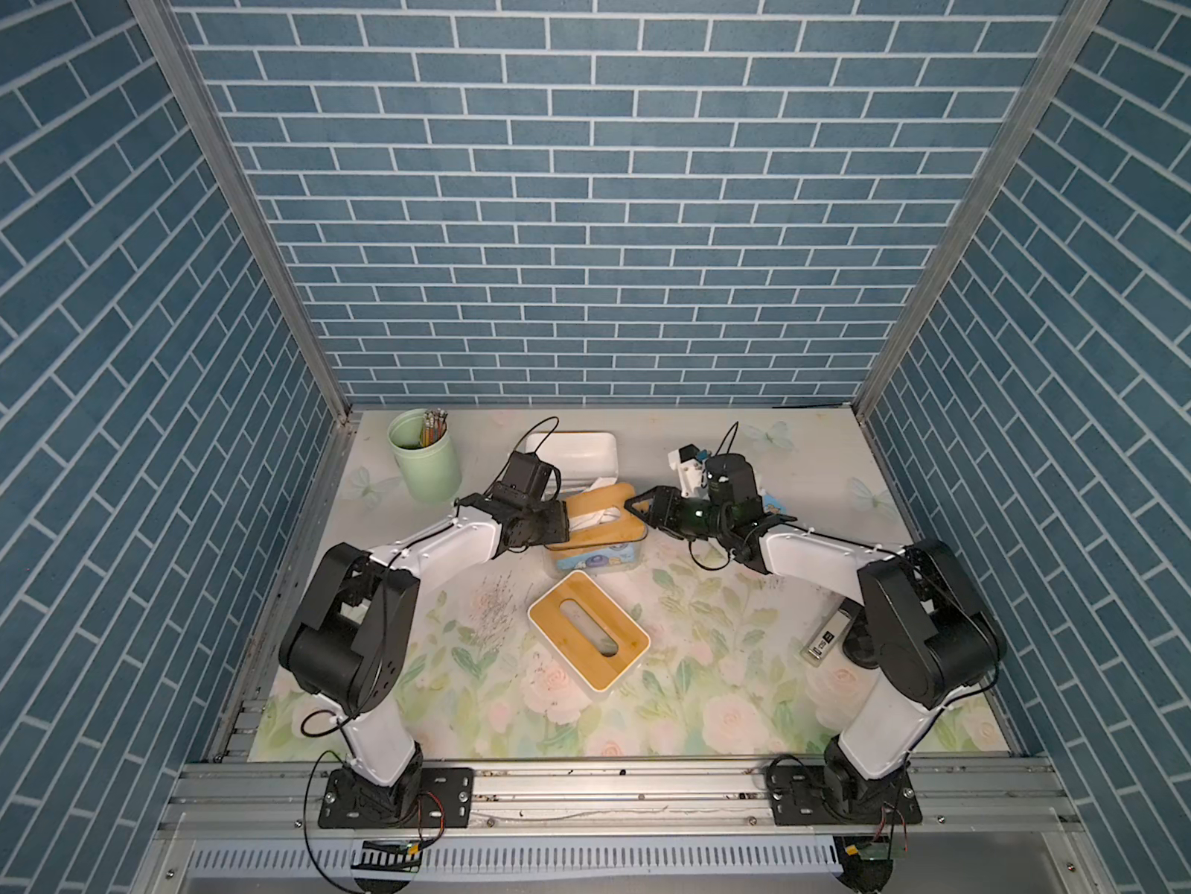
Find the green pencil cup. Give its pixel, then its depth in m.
(432, 472), 1.019 m
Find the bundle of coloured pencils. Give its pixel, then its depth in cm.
(434, 422), 95.8 cm
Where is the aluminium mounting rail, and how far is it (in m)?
(205, 802), 0.760 m
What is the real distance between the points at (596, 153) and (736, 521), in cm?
59.9
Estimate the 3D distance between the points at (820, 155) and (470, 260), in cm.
60.0
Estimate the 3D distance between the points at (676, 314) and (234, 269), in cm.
78.1
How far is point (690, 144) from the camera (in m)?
0.84
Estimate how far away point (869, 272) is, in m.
1.01
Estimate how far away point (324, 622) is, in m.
0.48
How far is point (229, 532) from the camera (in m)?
0.88
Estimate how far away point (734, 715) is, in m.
0.82
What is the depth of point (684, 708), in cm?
83.3
